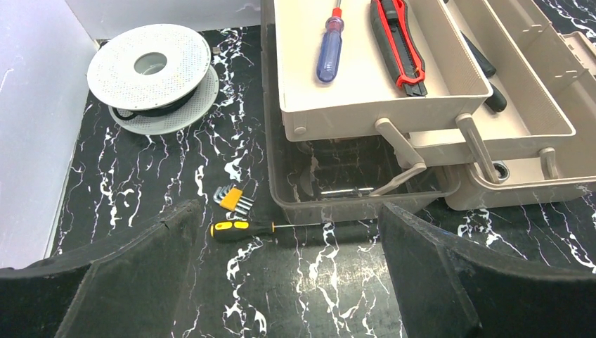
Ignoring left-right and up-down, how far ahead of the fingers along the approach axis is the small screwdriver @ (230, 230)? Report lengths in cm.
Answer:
12.1cm
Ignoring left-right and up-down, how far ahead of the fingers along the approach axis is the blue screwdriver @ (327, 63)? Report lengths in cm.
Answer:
18.6cm
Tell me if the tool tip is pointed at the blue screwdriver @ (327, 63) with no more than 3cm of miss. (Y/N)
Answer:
N
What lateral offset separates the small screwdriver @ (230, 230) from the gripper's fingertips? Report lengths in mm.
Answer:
left 81mm
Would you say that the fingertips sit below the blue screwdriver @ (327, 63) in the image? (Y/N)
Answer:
Y
